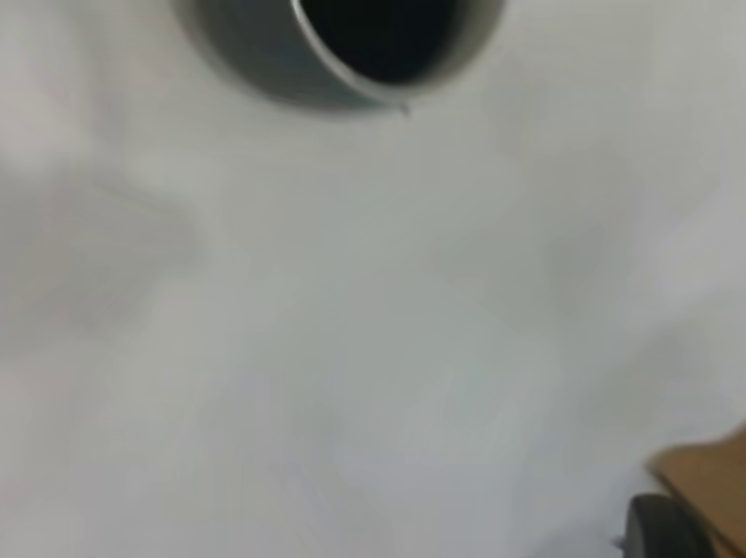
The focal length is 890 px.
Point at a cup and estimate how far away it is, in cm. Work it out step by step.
Location: (269, 60)
Edge pixels: (202, 56), (476, 56)
Span in pixels = 476 - 202 = 274 px
Physical span: about 10.6 cm
Depth = focal length * physical span / span in pixels = 890 * 10.6 / 274 = 34.4 cm
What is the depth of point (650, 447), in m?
0.524
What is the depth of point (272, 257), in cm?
37.9
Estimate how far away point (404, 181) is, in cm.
40.2
